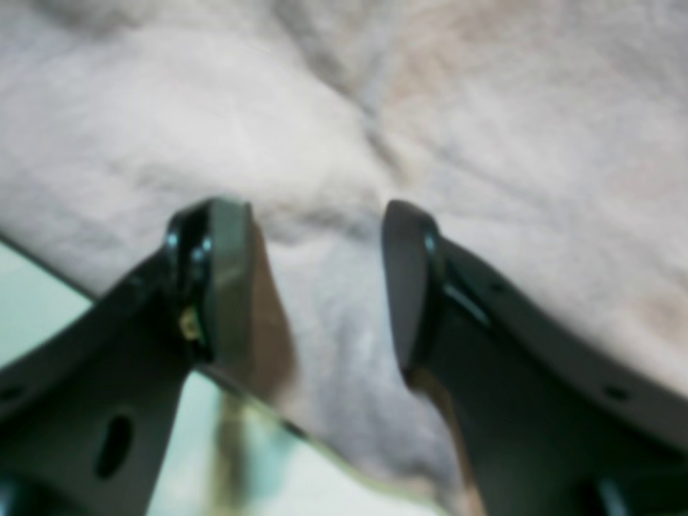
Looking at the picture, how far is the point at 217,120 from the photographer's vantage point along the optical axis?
11.5 centimetres

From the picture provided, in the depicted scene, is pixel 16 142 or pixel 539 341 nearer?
pixel 539 341

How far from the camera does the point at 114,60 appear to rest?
0.370 feet

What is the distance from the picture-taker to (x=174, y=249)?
3.18 inches

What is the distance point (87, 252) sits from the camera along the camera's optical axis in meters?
0.108

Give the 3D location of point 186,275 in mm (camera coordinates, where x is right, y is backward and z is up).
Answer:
(-33, -81, -4)

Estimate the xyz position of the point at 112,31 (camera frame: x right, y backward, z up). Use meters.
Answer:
(-0.068, -0.111, 0.067)

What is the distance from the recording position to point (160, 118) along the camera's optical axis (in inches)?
4.44

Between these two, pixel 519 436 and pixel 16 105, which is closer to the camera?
pixel 519 436

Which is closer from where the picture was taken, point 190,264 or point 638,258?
point 190,264

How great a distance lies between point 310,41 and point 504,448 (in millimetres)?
114

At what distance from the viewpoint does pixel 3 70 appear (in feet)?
0.364

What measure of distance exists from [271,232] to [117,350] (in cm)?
4.8

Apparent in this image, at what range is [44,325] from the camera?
108 millimetres

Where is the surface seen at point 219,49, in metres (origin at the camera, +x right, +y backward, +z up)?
(-0.037, -0.115, 0.062)

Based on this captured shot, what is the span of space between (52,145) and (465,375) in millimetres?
128

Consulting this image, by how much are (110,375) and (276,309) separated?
44mm

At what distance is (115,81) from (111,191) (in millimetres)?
34

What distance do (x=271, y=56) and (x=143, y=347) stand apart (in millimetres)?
90

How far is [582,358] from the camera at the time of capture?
0.064 meters

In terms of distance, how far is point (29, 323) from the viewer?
108 mm
